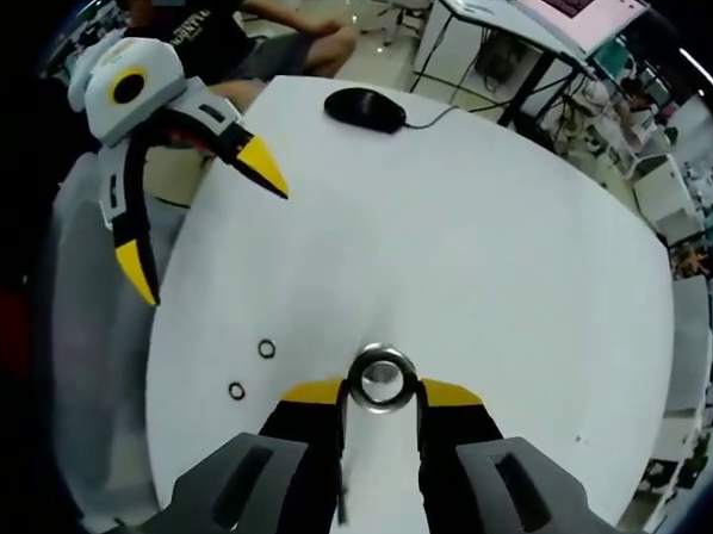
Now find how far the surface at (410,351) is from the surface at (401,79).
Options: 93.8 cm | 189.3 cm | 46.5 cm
189.3 cm
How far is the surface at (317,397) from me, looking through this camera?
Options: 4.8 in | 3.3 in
3.3 in
